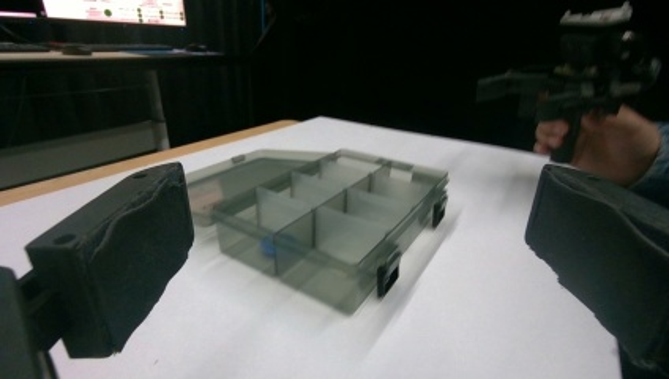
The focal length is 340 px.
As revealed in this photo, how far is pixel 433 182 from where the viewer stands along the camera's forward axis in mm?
361

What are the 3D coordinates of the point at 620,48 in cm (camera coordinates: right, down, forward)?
(28.8, -14.3, 34.2)

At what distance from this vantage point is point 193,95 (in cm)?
245.7

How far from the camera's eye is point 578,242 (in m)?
0.072

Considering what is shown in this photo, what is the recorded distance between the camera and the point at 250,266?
26.5cm

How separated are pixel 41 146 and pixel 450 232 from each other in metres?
1.787

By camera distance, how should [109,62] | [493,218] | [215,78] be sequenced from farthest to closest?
[215,78] > [109,62] > [493,218]

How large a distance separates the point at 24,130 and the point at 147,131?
524mm

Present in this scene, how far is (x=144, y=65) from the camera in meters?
1.183

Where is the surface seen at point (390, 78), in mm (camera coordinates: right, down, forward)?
(175, -349, 1071)

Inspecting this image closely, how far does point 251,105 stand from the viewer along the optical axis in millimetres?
1641

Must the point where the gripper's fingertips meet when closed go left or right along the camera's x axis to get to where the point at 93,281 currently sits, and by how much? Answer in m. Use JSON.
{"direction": "left", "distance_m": 0.051}

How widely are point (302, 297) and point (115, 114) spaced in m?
2.127

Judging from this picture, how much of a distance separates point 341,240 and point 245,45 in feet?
8.880

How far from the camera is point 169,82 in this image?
7.529 feet

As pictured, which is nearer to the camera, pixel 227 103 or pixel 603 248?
pixel 603 248

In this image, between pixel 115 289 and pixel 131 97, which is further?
pixel 131 97

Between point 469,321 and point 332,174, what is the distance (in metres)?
0.205

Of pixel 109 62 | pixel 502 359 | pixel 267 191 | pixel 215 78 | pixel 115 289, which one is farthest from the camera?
pixel 215 78

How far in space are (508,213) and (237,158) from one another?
340 mm

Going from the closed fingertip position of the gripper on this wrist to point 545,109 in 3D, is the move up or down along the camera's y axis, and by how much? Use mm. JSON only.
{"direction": "up", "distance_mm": 78}

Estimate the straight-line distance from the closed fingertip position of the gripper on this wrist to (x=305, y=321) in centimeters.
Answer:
13.7

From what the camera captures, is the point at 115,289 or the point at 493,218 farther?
the point at 493,218

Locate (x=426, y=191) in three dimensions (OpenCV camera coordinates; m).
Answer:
(0.087, 0.002, 0.323)

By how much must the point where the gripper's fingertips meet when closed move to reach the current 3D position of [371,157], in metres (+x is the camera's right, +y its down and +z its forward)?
(0.033, -0.040, 0.285)

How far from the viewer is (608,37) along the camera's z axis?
1.112 feet

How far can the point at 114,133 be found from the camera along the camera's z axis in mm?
1674
